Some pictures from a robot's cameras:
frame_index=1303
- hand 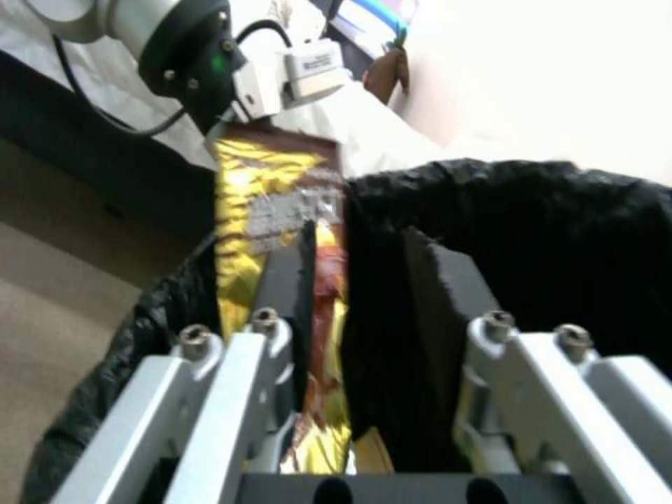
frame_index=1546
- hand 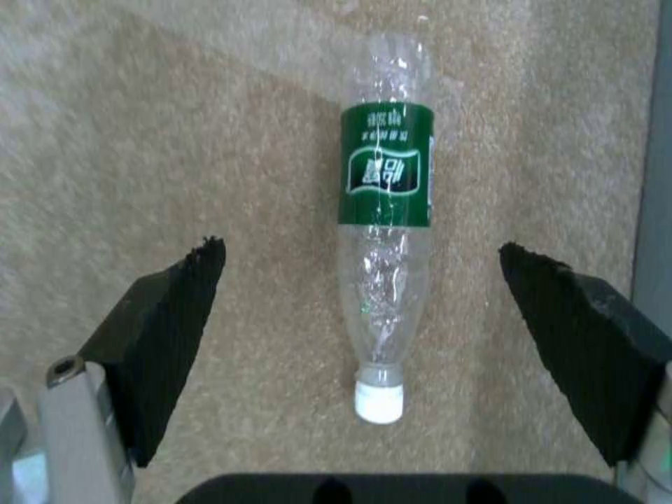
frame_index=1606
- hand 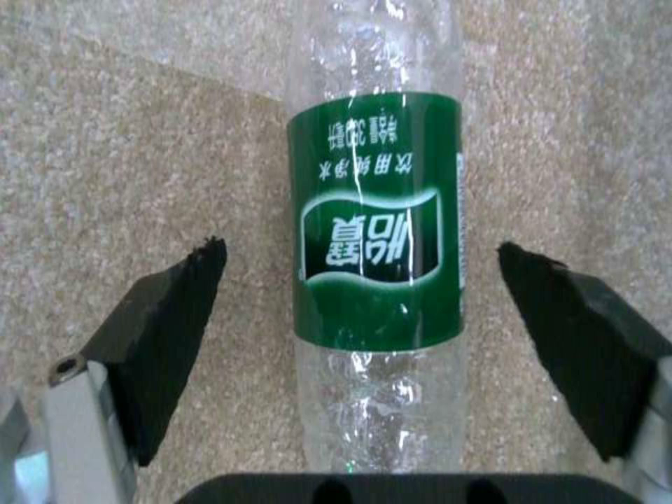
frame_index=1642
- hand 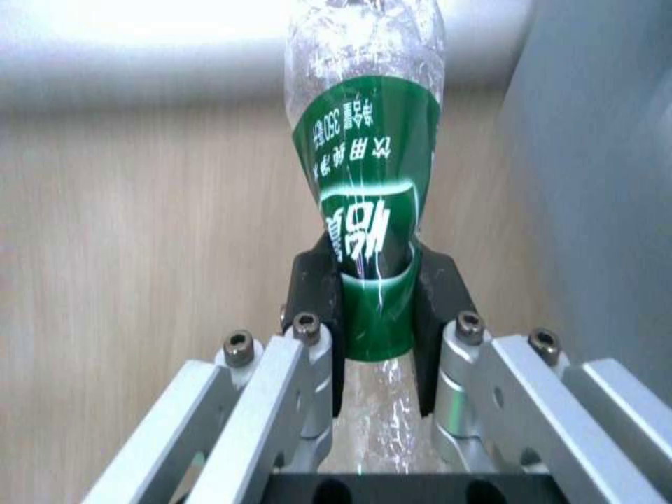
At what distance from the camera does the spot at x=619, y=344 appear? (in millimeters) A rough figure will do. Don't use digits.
Two hundred twenty-five millimetres.

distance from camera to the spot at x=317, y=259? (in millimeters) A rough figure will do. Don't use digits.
One hundred thirteen millimetres.

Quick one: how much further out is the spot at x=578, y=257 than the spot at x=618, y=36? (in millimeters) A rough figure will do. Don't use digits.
Thirty-nine millimetres.

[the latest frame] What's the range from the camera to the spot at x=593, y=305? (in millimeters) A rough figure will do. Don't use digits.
Two hundred fifty-five millimetres.

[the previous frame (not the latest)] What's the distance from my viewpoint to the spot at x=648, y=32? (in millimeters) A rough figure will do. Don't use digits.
One hundred ninety-eight millimetres.

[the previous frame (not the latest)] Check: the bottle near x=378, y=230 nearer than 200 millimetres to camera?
Yes.

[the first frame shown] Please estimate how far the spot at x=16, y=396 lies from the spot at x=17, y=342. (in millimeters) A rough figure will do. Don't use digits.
Eighty-two millimetres.

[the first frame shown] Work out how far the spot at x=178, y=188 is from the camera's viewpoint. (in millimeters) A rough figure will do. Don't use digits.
Six hundred sixteen millimetres.

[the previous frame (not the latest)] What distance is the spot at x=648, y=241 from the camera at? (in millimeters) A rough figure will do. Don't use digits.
One hundred eighty-eight millimetres.

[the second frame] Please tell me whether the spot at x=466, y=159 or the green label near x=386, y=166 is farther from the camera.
The spot at x=466, y=159.

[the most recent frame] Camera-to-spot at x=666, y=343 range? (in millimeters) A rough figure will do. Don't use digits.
One hundred eighty-seven millimetres.

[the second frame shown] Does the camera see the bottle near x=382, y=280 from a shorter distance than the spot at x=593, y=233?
Yes.

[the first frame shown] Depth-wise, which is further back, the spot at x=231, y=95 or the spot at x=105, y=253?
The spot at x=105, y=253.

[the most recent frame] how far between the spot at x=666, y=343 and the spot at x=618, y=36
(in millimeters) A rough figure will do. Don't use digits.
One hundred fifty-seven millimetres.

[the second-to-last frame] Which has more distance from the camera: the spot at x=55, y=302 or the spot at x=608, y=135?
The spot at x=608, y=135.

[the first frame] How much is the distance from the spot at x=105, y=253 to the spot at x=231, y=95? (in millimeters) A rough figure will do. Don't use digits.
Seven hundred forty-six millimetres.

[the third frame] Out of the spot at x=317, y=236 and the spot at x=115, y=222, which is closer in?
The spot at x=317, y=236.

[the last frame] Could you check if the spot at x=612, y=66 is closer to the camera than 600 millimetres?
Yes.

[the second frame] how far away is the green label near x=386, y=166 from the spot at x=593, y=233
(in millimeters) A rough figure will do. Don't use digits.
Two hundred twenty-five millimetres.

